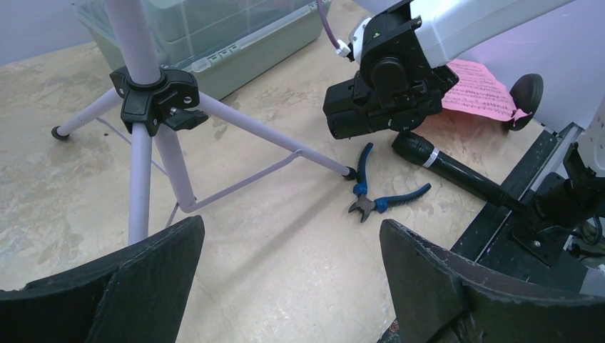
Q: I want to know how far point (272, 227) is from the camera. Use a full sentence.
A: From the viewpoint of this photo, point (272, 227) is 424 millimetres away.
Q: camera to point (484, 264) distance pls
Use a full sentence.
A: Seen from the camera, point (484, 264) lies at a depth of 442 millimetres.
Q: If I'm looking through this camera, how far away is point (451, 314)? Use a full sentence.
A: From where the picture was taken, point (451, 314) is about 77 millimetres away.
Q: From point (272, 227), how far is point (451, 314)? Use a full sentence.
A: Measured point to point, point (272, 227) and point (451, 314) are 359 millimetres apart.
Q: Is distance camera to point (215, 37) smaller than 200 millimetres?
A: no
